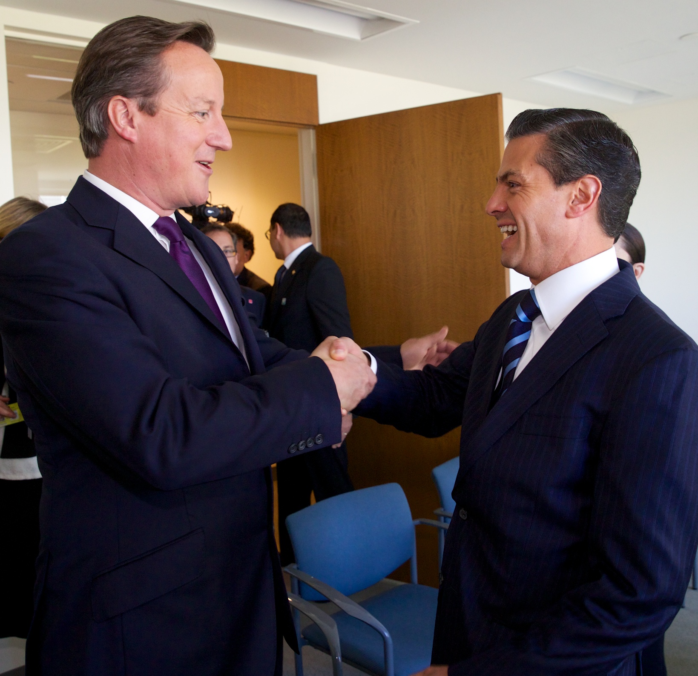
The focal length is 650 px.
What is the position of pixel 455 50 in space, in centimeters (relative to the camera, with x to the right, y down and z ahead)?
(81, -220, 498)

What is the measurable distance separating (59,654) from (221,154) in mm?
6489

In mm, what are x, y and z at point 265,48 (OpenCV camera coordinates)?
(-579, -1994, 4488)

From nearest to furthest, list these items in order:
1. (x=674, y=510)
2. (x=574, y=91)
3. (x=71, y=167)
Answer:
(x=674, y=510)
(x=71, y=167)
(x=574, y=91)

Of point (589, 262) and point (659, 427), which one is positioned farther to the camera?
point (589, 262)

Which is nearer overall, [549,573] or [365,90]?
[549,573]

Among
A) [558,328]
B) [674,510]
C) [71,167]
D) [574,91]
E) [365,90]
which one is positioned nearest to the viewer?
[674,510]

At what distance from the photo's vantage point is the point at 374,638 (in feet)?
7.15

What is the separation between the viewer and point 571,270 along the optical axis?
1.35 meters

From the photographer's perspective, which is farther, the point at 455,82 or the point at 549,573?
the point at 455,82

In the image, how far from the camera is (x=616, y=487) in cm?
105

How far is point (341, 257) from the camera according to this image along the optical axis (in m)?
4.26

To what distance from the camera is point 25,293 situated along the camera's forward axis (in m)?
1.05

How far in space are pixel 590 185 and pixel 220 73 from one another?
816mm

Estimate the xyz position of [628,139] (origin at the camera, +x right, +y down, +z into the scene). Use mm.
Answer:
(581, -412, 1351)

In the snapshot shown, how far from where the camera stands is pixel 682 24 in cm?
475

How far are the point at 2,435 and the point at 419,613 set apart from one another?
1.65 m

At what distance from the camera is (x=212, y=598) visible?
1.21 meters

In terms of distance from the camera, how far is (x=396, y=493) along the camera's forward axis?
260 cm

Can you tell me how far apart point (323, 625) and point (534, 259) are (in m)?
1.31

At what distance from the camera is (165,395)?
106cm

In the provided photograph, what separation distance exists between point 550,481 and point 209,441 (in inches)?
23.4

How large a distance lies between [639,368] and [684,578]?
0.34m
